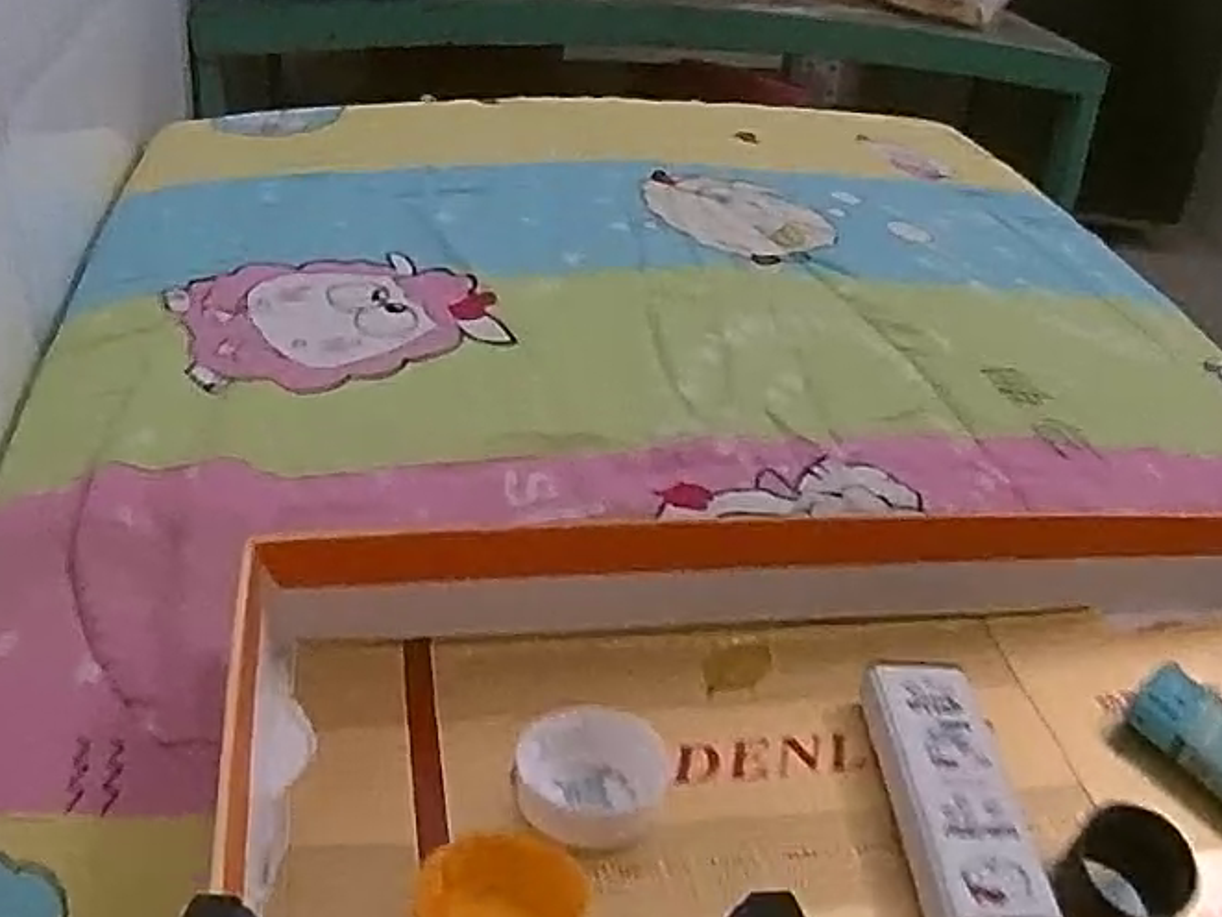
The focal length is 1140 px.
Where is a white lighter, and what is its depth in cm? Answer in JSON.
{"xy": [956, 814], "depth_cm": 21.3}
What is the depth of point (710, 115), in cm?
60.5
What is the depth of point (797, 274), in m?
0.438
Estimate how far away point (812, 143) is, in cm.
58.1
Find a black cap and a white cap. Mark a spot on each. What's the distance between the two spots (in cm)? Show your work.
Black cap: at (1132, 868), depth ≈ 20.5 cm
White cap: at (586, 779), depth ≈ 22.5 cm
Gap across the image ≈ 11.5 cm
Depth gap = 22.5 - 20.5 = 2.0 cm
Total distance = sqrt(gap across the image^2 + depth gap^2) = sqrt(11.5^2 + 2.0^2) = 11.7 cm
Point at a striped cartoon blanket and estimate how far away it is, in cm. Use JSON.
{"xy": [607, 296], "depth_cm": 41.3}
